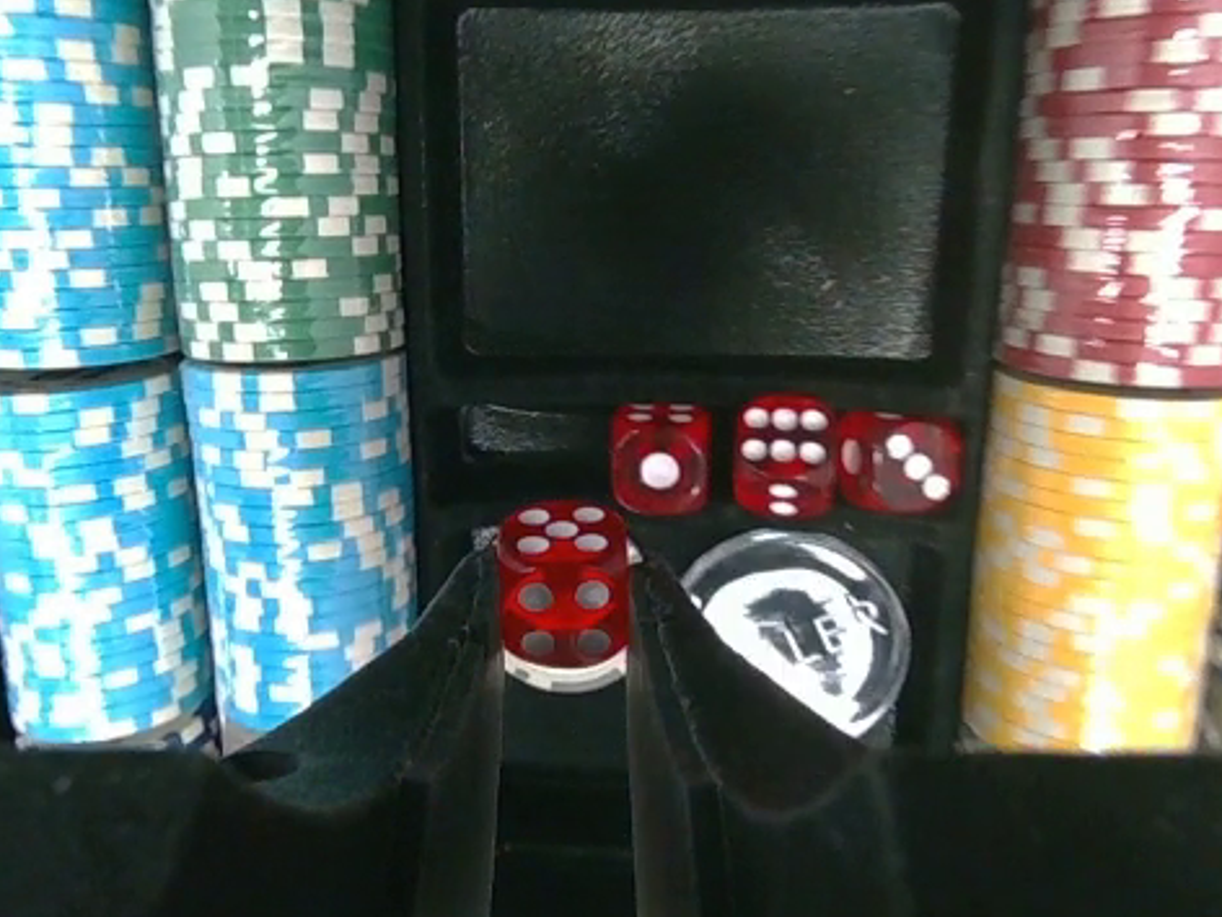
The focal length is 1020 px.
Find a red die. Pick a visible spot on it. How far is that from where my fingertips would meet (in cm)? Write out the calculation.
Where the fingertips would meet: at (568, 578), depth ≈ 14.9 cm
Red die: at (780, 444), depth ≈ 18.1 cm
Forward = object depth − fingertip depth = 18.1 − 14.9 = 3.2 cm
Right of the fingertips ≈ 3.7 cm
Down from the fingertips ≈ -1.9 cm
Straight-line distance = √(forward² + right² + down²) = √(3.2² + 3.7² + (-1.9)²) = 5.2 cm
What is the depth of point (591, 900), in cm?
20.4
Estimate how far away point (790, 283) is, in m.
0.194
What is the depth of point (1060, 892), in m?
0.031
